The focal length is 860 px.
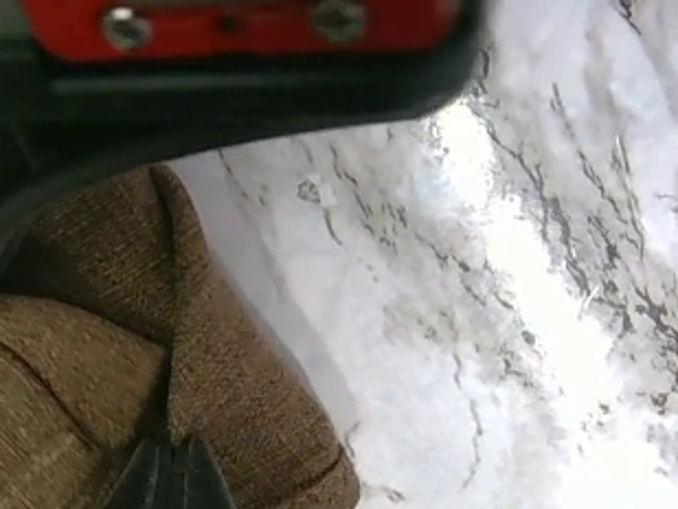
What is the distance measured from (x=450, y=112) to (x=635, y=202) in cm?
3.8

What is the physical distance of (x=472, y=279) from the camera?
169mm

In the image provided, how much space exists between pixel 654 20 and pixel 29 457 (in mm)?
131

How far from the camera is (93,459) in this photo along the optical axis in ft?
0.477

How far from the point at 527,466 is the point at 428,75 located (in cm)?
15.2

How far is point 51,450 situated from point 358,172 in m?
0.075

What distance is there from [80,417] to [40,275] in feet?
0.086

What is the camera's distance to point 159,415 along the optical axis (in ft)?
0.498

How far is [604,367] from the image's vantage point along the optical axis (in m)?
0.175

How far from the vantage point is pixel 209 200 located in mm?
163

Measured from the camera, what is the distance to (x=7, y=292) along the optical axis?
14.5cm

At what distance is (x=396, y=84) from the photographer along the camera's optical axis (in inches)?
1.66

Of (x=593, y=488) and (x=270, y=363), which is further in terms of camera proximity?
(x=593, y=488)

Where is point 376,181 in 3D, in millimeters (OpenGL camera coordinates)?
(6, 13, -164)

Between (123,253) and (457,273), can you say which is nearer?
(123,253)

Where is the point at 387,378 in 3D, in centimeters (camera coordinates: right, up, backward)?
(0.9, -2.5, -17.4)

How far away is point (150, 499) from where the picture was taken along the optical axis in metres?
0.110

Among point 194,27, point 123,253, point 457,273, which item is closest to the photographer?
point 194,27

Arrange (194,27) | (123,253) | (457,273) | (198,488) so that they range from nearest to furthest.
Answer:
(194,27) → (198,488) → (123,253) → (457,273)

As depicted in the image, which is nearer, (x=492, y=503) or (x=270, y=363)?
(x=270, y=363)

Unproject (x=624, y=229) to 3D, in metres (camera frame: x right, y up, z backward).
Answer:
(0.052, 0.004, -0.168)

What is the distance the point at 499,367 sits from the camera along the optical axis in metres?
0.174

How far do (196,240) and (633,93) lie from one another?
0.081 m
